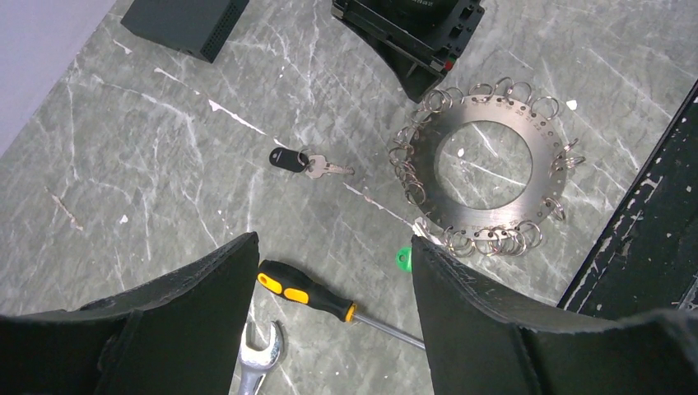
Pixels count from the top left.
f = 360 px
Operator: Point to the silver wrench.
Robot: <258, 355>
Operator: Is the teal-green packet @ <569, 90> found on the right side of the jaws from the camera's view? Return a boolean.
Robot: This image doesn't seem to have a teal-green packet in it.
